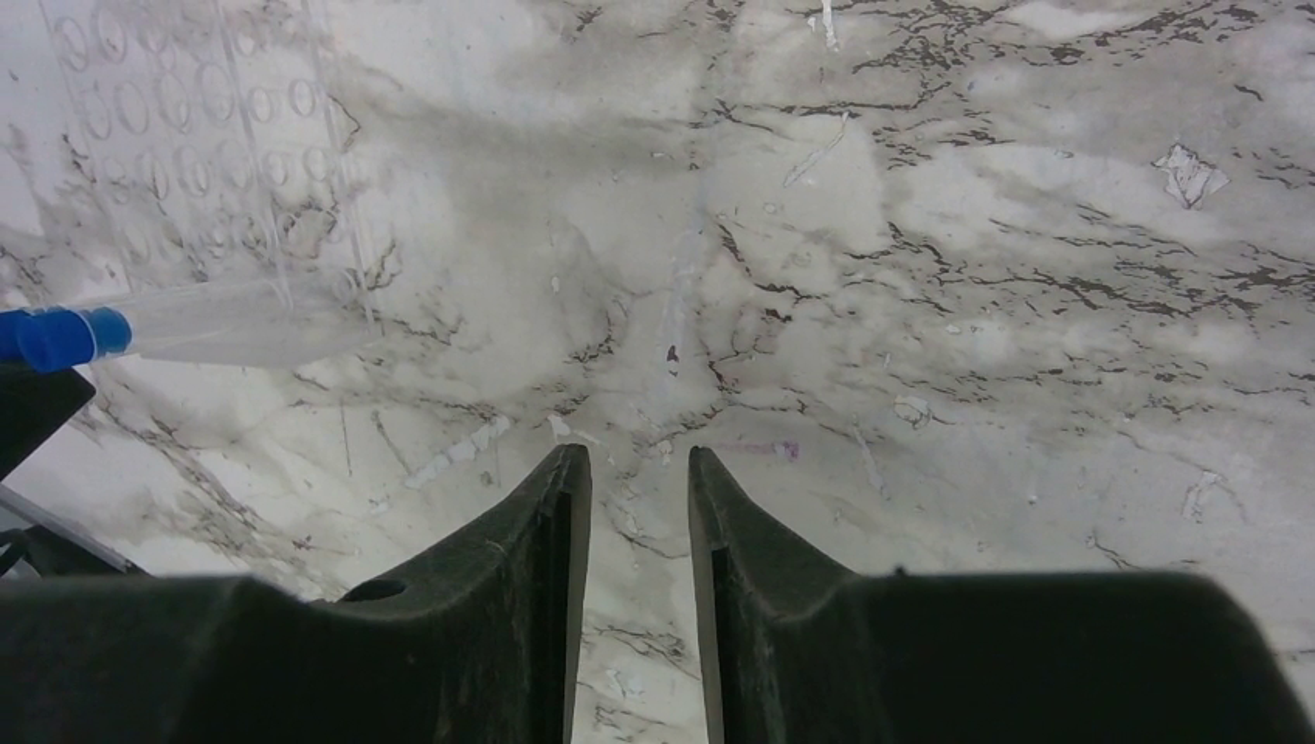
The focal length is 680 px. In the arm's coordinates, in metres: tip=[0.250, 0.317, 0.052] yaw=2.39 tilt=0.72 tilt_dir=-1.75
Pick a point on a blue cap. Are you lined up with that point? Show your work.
Blue cap: pixel (65, 337)
Spot straight below the gripper: (702, 410)
Gap right in the image: about -0.114 m
Gap up in the image: about 0.029 m
Image right, in the arm's axes = (cos(yaw), sin(yaw)) = (cos(2.39), sin(2.39)) = (-0.731, 0.683)
Image up, in the arm's axes = (-sin(yaw), cos(yaw)) = (-0.683, -0.731)
Move = gap right * image right + gap up * image up = -0.114 * (-0.731, 0.683) + 0.029 * (-0.683, -0.731) = (0.064, -0.099) m
Goal = tip + move = (0.250, 0.317) + (0.064, -0.099) = (0.314, 0.218) m
Length of the move = sqrt(0.064^2 + (-0.099)^2) = 0.118 m
Lined up (within 0.02 m)? 0.118 >= 0.02, so no
